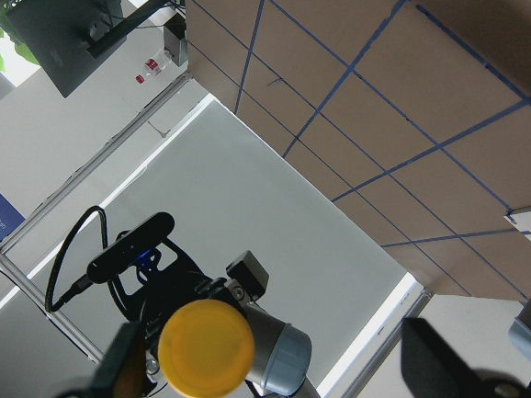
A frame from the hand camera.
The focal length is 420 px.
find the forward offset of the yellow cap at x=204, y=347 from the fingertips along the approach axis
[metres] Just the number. 0.030
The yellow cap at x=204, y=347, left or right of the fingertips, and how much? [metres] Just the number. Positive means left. +0.028
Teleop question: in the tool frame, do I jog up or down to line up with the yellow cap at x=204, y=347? down
